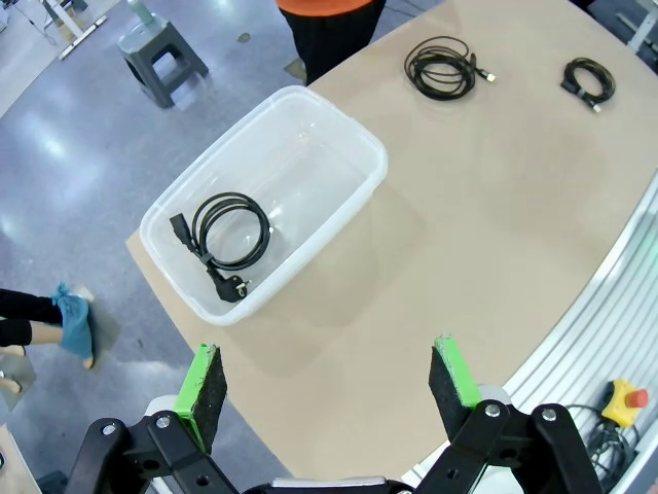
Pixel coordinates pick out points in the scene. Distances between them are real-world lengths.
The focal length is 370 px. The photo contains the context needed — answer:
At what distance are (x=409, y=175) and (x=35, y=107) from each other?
9.819ft

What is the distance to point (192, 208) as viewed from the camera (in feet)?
1.816

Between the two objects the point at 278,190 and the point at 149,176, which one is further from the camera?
the point at 149,176

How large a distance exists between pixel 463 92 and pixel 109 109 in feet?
7.021

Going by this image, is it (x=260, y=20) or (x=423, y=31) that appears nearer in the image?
(x=423, y=31)

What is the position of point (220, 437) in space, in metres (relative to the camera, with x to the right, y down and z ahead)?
(-0.427, 0.735, 1.332)

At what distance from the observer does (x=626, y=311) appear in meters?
0.618

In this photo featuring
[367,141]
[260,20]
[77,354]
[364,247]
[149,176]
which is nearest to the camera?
[367,141]

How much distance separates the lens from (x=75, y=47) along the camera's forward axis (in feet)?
7.221

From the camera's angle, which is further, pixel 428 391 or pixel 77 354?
pixel 77 354

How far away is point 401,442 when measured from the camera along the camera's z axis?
48.9 cm

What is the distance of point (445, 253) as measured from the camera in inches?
21.73

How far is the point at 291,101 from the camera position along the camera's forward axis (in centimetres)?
53.2

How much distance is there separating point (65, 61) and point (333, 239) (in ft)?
10.070

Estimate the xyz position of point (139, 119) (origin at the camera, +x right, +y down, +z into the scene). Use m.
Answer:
(-1.065, -0.762, 1.841)

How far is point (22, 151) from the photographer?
1972 millimetres

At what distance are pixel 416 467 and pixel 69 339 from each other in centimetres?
152.4

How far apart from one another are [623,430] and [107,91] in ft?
9.443

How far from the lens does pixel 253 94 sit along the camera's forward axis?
69.62 inches

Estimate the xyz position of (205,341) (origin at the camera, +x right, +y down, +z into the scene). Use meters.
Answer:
(-0.192, 0.137, 0.558)

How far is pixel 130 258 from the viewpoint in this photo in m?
1.612

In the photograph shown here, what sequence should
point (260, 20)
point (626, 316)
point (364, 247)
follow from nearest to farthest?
point (364, 247) → point (626, 316) → point (260, 20)

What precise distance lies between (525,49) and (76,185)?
2.196 m
